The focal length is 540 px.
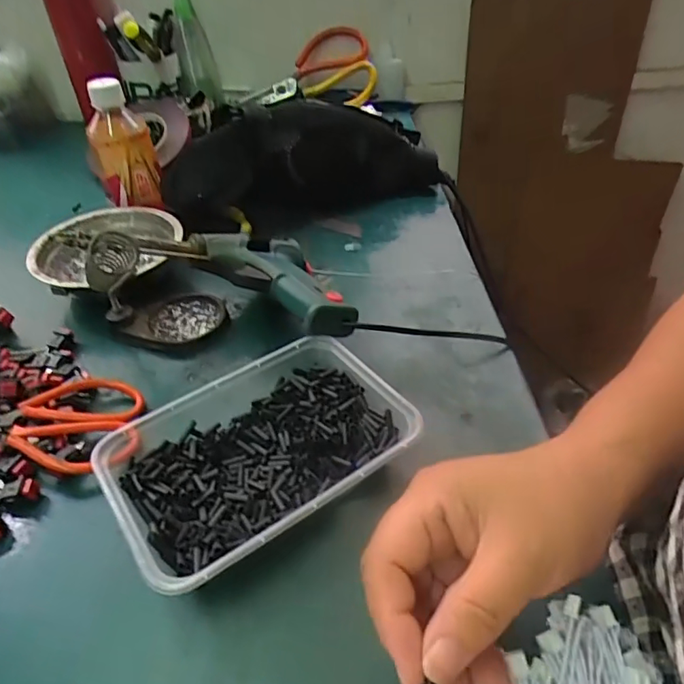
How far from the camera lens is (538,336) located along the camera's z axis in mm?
1062

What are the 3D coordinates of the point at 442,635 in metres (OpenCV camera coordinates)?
(0.035, 0.101, 0.187)

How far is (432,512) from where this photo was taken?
0.679ft

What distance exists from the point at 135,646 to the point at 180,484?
81mm

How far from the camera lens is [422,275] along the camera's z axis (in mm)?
480

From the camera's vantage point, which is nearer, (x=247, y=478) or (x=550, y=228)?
(x=247, y=478)

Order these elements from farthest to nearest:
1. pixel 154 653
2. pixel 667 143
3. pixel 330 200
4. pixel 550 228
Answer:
pixel 550 228, pixel 667 143, pixel 330 200, pixel 154 653

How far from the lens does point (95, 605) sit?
279mm

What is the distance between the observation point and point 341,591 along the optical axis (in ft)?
0.924

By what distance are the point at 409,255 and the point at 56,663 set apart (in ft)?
1.288

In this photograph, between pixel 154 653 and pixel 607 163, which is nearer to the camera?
pixel 154 653

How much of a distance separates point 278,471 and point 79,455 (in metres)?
0.128

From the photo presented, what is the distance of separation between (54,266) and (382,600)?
418 mm

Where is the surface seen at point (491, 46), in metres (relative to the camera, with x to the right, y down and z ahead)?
(0.190, -0.377, 0.693)

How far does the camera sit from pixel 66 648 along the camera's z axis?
10.46 inches

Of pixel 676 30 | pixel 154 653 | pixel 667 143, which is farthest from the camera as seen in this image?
pixel 667 143

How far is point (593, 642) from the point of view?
0.702ft

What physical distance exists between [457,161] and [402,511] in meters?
0.779

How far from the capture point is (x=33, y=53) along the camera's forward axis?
71.8 centimetres

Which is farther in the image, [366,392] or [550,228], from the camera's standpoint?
[550,228]

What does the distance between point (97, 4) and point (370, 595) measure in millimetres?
772

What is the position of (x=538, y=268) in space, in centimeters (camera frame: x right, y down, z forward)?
(34.4, -12.9, 95.4)

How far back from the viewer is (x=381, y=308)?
453mm
